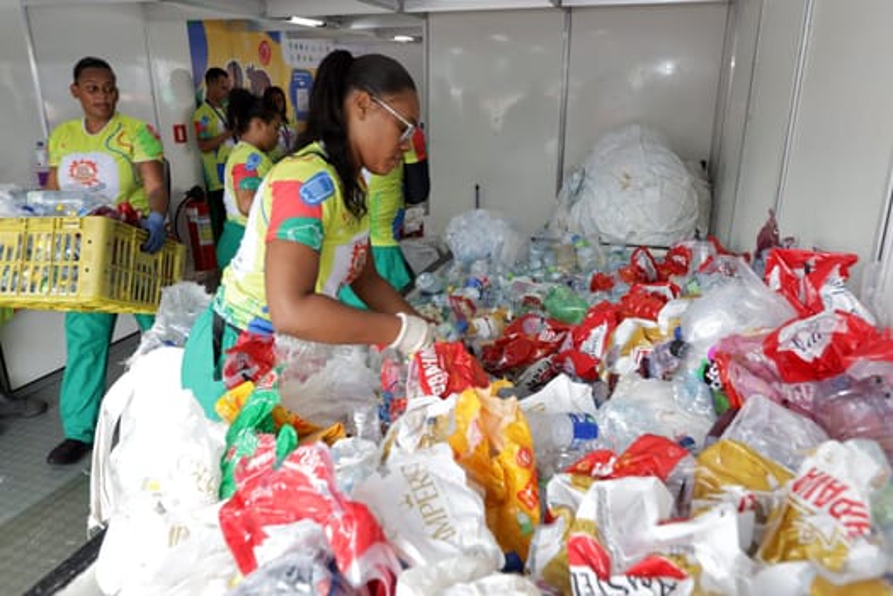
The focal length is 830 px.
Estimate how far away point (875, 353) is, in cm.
171.1
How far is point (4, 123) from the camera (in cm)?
421.4
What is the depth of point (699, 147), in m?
4.465
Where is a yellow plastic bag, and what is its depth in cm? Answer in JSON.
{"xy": [499, 464], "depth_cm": 163.0}
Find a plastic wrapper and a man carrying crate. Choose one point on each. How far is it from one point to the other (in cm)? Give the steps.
Plastic wrapper: pixel (305, 503), depth ≈ 145.6 cm
Man carrying crate: pixel (118, 179), depth ≈ 371.6 cm
Offset across the image ≈ 151.7 cm
Depth offset = 371.6 - 145.6 = 226.0 cm
Total distance = √(offset across the image² + depth offset²) = √(151.7² + 226.0²) = 272.2 cm
